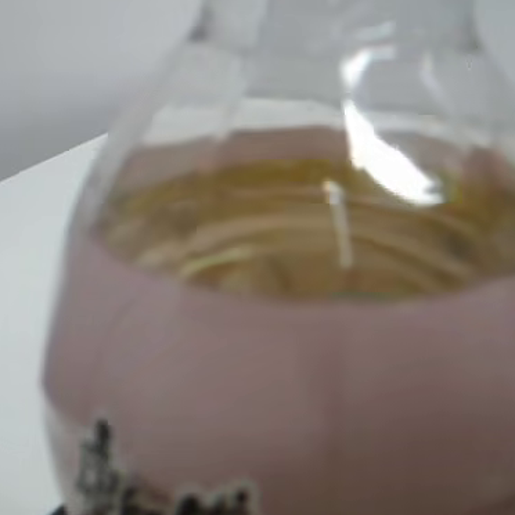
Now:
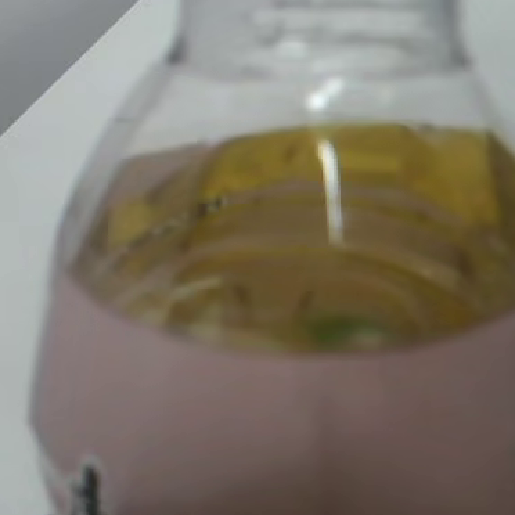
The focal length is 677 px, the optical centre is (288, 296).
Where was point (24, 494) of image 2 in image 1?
out of view
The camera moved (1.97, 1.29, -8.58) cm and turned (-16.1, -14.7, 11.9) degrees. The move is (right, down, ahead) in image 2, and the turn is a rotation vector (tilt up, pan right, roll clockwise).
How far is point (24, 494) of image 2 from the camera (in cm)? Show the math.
Same point in image 1: out of view, so can't triangulate
Estimated depth ≈ 31.1 cm
